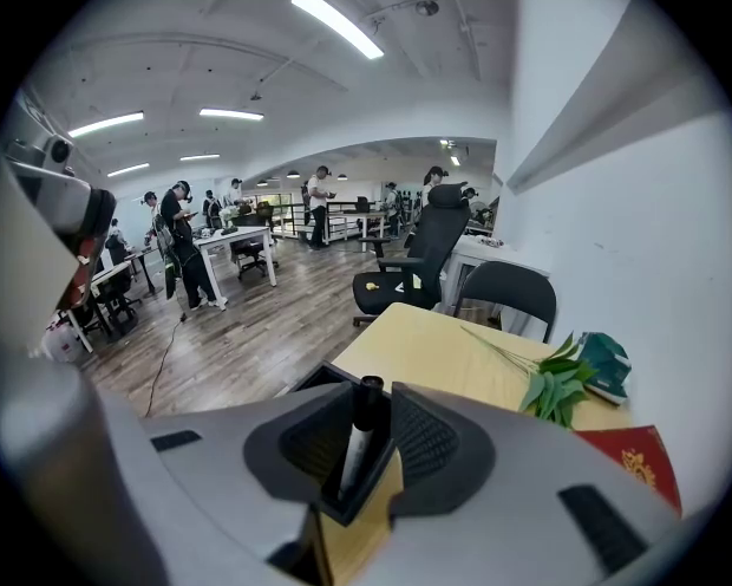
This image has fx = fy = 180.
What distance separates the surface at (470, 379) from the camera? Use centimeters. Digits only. 26.2
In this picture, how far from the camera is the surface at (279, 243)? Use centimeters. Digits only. 462.8
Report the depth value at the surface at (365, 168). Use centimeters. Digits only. 475.1
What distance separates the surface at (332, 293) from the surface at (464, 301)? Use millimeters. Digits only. 1614
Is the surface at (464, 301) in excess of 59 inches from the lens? yes
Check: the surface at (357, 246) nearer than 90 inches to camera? no
